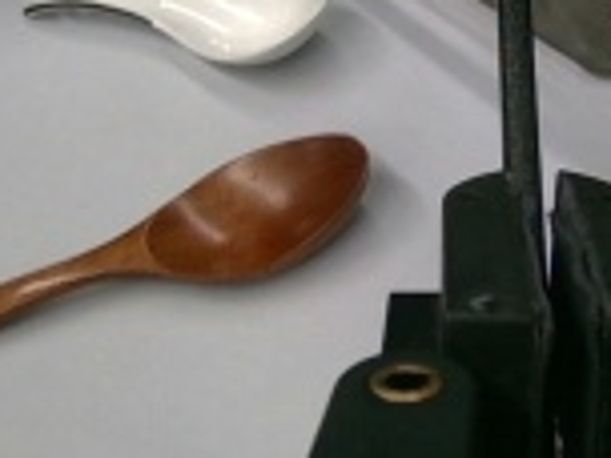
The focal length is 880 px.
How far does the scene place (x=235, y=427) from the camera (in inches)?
8.81

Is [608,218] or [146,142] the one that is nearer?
[608,218]

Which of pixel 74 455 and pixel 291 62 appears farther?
pixel 291 62

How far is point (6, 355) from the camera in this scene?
25.6 cm

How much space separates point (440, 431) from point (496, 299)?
15 millimetres

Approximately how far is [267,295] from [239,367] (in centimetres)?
2.2

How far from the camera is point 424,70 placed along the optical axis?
0.280 metres

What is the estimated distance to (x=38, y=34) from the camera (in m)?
0.341

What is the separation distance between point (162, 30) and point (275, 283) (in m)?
0.111

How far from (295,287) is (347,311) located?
0.058ft

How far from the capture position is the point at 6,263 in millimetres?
276

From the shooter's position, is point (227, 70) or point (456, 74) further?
point (227, 70)

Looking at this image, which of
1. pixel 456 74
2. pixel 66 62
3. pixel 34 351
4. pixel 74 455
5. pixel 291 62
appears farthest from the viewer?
pixel 66 62

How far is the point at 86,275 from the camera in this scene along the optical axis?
0.820 ft

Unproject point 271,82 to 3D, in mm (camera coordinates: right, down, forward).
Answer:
(-10, -49, 294)

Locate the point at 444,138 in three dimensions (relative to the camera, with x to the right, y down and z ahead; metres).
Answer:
(0.042, -0.027, 0.261)

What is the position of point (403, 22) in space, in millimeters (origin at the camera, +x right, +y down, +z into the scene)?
(34, -71, 296)

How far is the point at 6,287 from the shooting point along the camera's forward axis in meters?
0.256

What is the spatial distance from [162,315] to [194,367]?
0.067ft

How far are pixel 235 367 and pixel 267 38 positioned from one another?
11.2 cm

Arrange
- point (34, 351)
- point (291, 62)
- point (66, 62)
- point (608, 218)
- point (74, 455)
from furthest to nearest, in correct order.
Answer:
1. point (66, 62)
2. point (291, 62)
3. point (34, 351)
4. point (74, 455)
5. point (608, 218)

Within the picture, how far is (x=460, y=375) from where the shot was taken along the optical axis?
0.069 metres

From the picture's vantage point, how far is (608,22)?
24.1 cm
